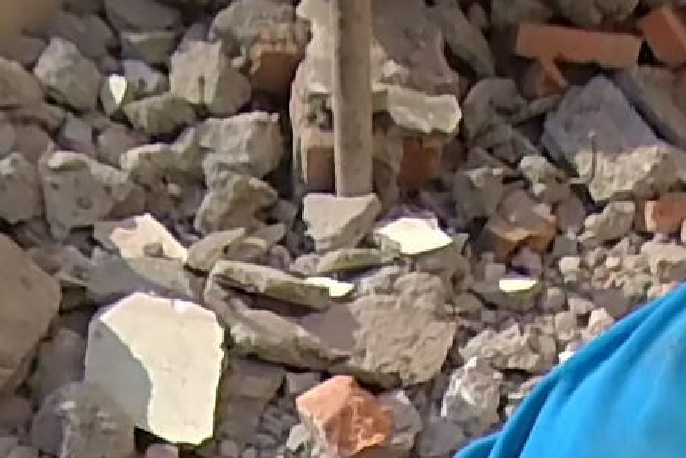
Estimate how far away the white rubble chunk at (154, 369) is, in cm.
87.3
